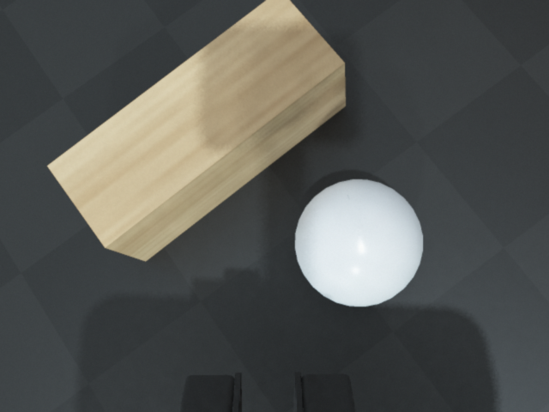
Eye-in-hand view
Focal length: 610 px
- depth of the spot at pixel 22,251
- 22.4cm
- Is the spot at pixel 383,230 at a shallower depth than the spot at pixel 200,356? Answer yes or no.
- yes
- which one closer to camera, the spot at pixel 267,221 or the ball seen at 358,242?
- the ball seen at 358,242
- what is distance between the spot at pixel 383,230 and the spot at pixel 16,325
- 13.6cm
